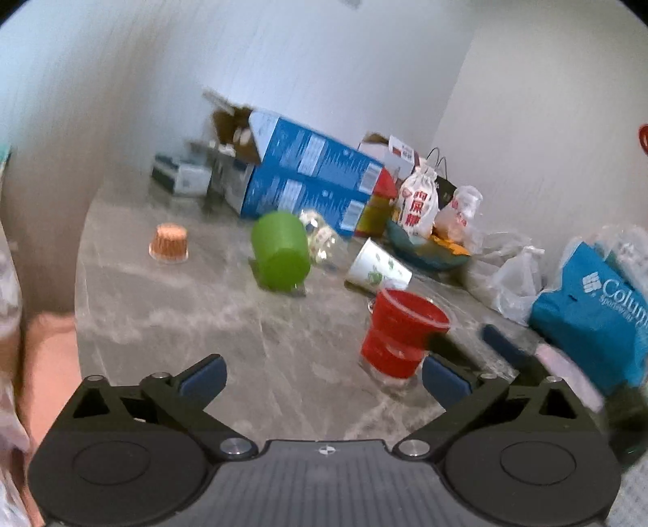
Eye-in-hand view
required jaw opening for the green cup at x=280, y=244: 6.0 centimetres
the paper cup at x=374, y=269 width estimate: 7.9 centimetres
